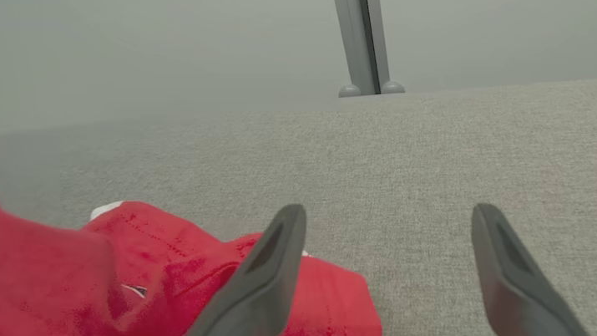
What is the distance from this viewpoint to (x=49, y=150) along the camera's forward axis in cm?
41.1

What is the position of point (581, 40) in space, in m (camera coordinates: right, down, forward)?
(0.418, -0.193, 0.546)

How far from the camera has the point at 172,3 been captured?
70.2cm

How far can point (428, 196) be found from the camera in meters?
0.218

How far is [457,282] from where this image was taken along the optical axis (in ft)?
0.546

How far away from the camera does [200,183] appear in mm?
284

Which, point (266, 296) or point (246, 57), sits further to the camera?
point (246, 57)

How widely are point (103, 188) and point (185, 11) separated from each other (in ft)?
1.562

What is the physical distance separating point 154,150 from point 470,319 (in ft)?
0.909

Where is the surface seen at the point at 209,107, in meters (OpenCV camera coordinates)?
(-0.157, -0.110, 0.799)

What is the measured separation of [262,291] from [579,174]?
20.1cm

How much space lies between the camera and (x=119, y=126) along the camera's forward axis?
0.429m

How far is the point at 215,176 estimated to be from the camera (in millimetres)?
288

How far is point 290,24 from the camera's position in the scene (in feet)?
2.194

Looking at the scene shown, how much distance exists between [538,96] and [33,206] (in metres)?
0.375

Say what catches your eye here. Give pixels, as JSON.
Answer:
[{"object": "red cloth", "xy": [12, 311]}]

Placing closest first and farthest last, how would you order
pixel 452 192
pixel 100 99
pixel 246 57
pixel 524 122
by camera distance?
pixel 452 192
pixel 524 122
pixel 246 57
pixel 100 99

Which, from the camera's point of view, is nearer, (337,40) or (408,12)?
(408,12)
